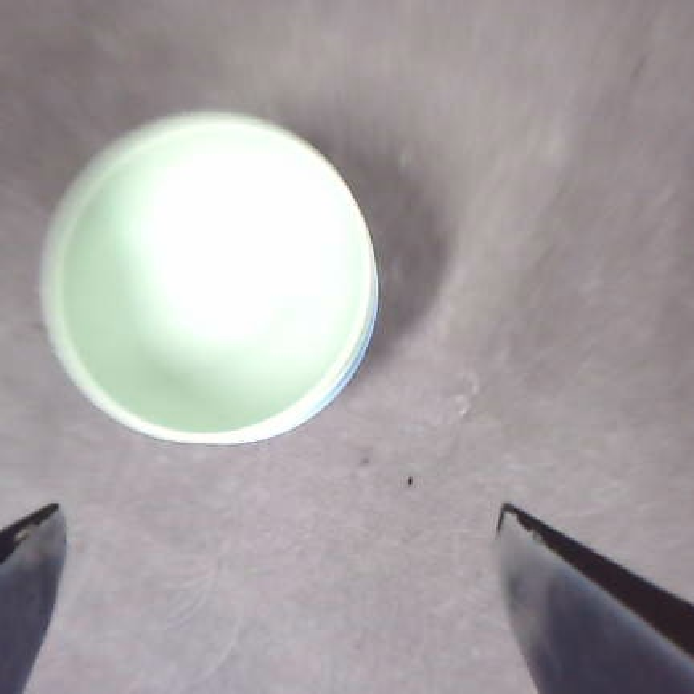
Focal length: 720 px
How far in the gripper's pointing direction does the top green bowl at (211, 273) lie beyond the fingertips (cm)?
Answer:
Roughly 23.5 centimeters
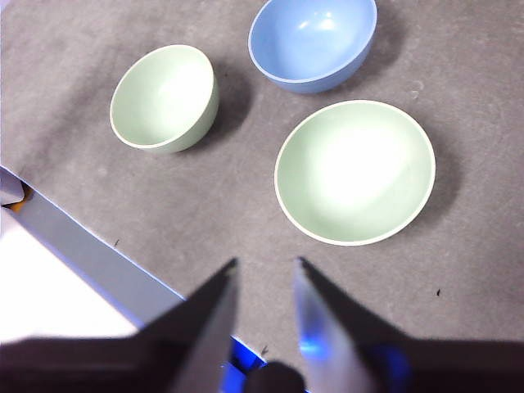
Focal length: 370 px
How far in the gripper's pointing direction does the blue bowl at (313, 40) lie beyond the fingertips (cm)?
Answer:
Roughly 36.4 centimeters
